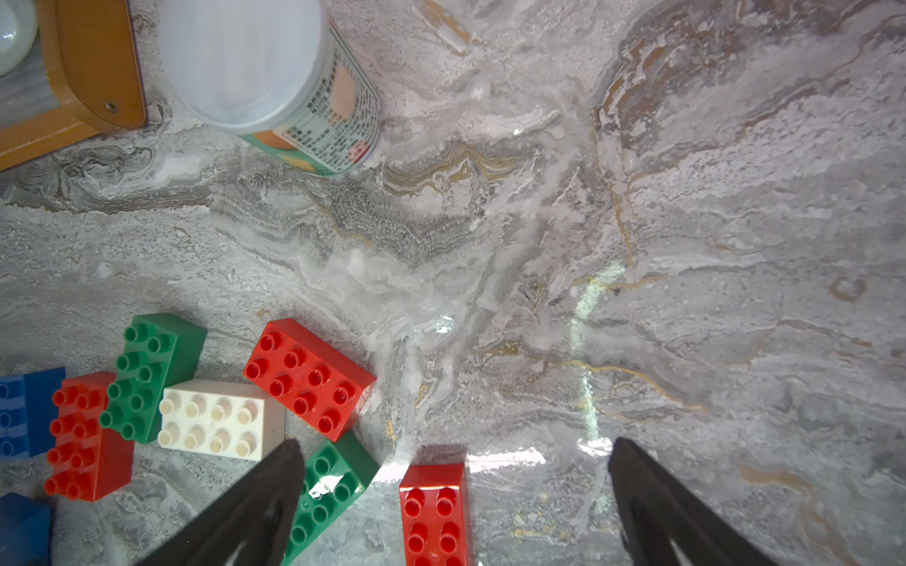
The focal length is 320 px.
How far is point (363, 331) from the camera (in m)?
0.185
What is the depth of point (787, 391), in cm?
15.4
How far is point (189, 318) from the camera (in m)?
0.202
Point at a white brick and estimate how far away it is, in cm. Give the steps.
Position in the image: (222, 419)
Edges: (161, 414), (283, 424)
Span in pixels = sqrt((283 - 161)^2 + (424 - 414)^2) = 122 px
Physical span: about 6.7 cm
Depth = focal length * physical span / span in pixels = 320 * 6.7 / 122 = 17.6 cm
